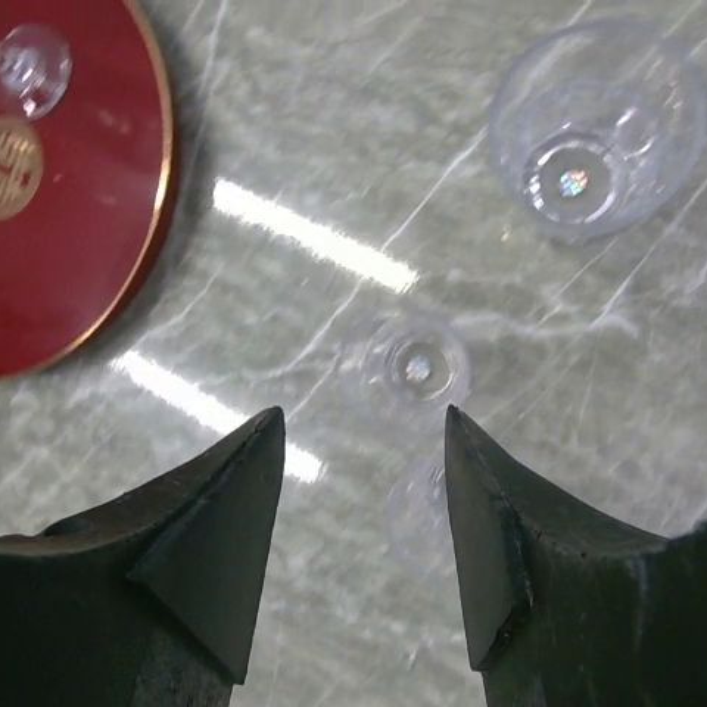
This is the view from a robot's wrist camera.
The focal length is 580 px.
**Question:** Is the tool tip left of the gold emblem at <3, 158>?
**Answer:** No

**Question:** Estimate the camera's range to the gold emblem at <3, 158>. Give it in centimeters. Number only.
**Answer:** 40.3

